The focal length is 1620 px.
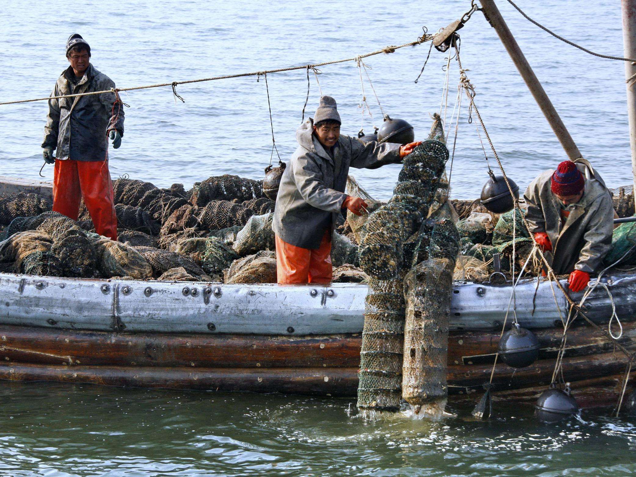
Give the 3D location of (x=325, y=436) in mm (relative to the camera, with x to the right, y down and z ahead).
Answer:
(52, 1338, 10984)

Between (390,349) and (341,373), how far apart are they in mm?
1053

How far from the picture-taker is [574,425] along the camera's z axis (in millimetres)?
10904

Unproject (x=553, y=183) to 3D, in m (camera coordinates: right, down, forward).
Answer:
(1.62, -0.38, 11.16)

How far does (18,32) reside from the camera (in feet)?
200

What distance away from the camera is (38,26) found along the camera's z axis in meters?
62.2

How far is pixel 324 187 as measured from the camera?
11.6 metres

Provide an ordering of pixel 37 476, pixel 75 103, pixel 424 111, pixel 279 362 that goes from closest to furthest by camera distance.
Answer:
pixel 37 476, pixel 279 362, pixel 75 103, pixel 424 111

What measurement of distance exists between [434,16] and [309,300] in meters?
50.6

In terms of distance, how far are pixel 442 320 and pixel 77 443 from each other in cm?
259

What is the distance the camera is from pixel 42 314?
12466 mm

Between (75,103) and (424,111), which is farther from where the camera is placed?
(424,111)

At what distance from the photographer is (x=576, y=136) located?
36.3 m

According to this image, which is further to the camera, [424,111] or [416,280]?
[424,111]

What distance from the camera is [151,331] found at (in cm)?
1228

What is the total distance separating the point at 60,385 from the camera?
42.2 feet

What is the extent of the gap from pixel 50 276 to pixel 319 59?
3783 cm

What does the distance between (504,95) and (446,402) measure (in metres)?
33.0

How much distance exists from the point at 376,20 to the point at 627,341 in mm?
51265

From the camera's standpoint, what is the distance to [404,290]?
11.1m

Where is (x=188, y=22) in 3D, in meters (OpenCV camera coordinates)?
(-5.04, -8.40, 63.19)

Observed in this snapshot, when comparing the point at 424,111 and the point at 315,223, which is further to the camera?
the point at 424,111

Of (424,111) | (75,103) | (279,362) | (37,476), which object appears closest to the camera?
(37,476)
